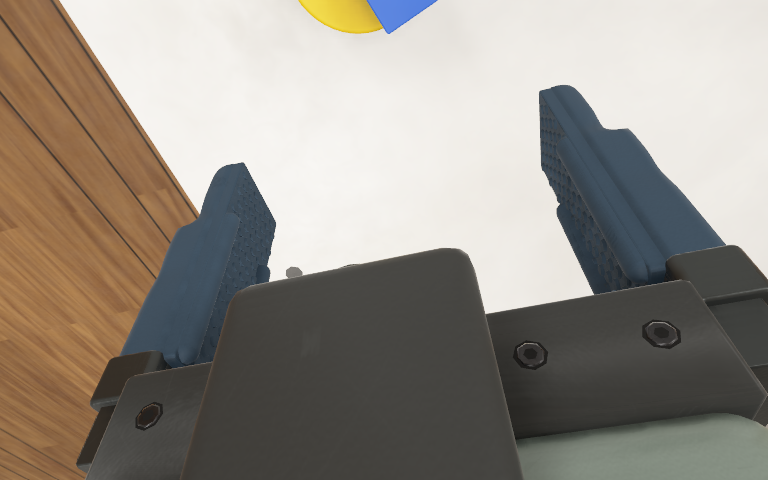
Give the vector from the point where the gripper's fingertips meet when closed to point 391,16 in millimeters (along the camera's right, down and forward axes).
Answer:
(2, -131, 172)

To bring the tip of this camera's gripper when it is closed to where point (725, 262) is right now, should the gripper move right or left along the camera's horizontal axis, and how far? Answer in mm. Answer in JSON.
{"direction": "right", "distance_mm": 55}

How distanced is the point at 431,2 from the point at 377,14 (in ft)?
0.125

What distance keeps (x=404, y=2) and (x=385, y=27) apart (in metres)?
0.021

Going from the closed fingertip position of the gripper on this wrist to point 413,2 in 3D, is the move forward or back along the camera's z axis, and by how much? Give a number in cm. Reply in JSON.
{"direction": "forward", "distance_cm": 16.7}

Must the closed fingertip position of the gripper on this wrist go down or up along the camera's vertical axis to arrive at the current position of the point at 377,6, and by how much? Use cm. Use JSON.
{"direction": "up", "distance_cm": 13.5}

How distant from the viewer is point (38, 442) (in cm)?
227.1

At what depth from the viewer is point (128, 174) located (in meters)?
1.350

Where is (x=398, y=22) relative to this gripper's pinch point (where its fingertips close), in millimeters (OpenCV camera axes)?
(7, -128, 175)

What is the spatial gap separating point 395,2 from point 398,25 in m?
0.015

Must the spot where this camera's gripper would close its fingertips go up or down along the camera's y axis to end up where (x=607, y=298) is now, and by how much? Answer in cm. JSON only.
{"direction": "down", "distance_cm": 3.4}

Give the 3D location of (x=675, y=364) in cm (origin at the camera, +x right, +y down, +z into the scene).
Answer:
(3.8, 1.6, 6.1)

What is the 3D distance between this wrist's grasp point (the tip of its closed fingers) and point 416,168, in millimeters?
390

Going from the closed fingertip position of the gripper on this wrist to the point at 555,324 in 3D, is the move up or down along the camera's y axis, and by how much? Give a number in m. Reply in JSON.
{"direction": "down", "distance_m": 0.038}

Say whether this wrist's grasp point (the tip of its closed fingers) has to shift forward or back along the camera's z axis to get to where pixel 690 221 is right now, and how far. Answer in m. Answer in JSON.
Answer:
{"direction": "back", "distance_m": 0.067}

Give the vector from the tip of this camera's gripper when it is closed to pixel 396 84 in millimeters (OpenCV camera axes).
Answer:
(9, -131, 316)

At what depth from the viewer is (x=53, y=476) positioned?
2510mm

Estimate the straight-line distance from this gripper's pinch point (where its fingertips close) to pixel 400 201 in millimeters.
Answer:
414

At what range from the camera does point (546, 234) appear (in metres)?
0.625

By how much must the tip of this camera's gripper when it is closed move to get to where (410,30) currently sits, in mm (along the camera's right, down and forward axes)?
(21, -171, 283)
